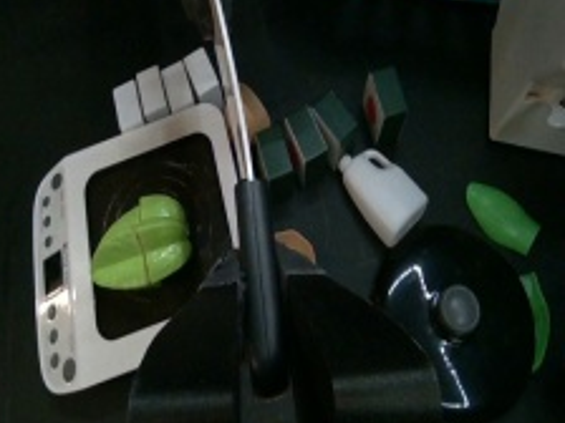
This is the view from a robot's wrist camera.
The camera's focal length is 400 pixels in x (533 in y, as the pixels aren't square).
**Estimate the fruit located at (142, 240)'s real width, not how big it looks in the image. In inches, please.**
Just about 2.0 inches.

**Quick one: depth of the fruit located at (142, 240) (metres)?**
It's about 0.276 metres away.

